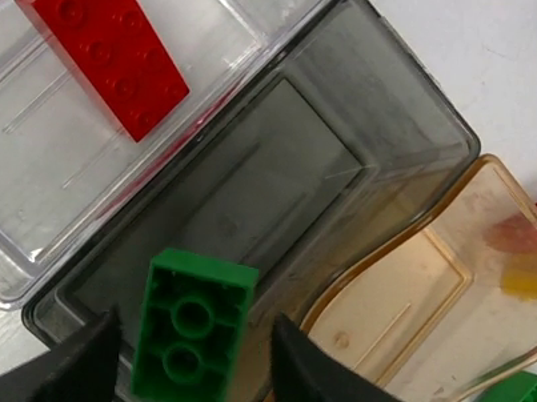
If the red lego @ (104, 35) started tipping sideways toward the green brick @ (189, 348), which side of the red lego @ (104, 35), right or left as the camera sees it, would need a brace?
right
If the green brick @ (189, 348) were spun around to face directly toward the red lego @ (104, 35), which side of the picture would it be facing, right or left?
left
Pushing it away from the image centre, which direction does the amber container @ (431, 336) go: left or right?
right
